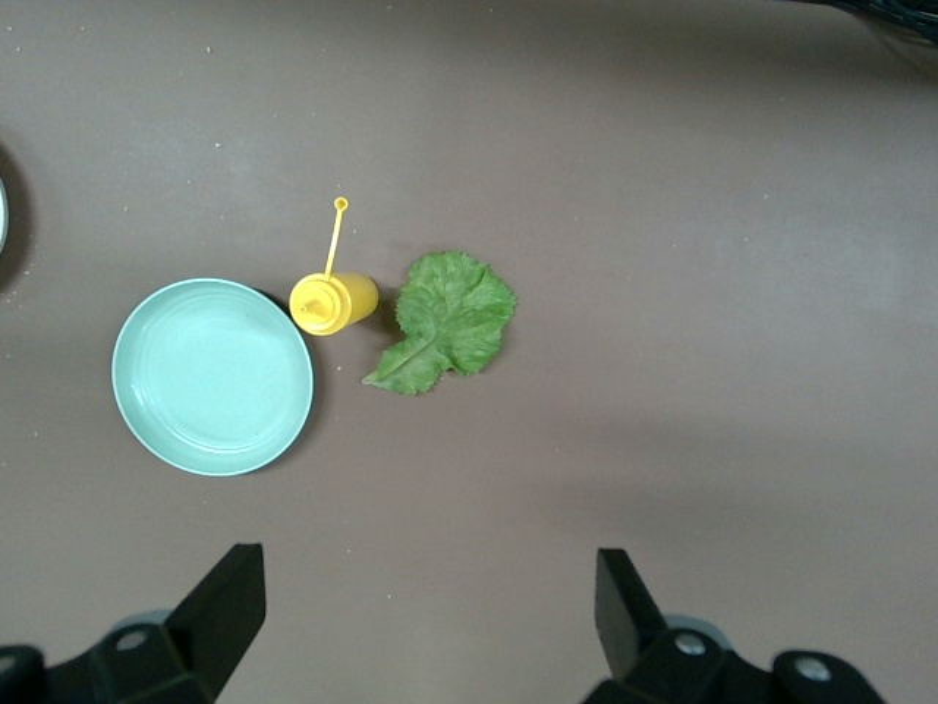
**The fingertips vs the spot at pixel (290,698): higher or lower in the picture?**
higher

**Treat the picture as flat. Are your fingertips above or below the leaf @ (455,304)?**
below

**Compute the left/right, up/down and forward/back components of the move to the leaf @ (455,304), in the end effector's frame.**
0.3 centimeters left, then 6.3 centimeters up, then 40.6 centimeters forward

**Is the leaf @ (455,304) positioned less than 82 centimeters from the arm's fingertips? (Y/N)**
Y

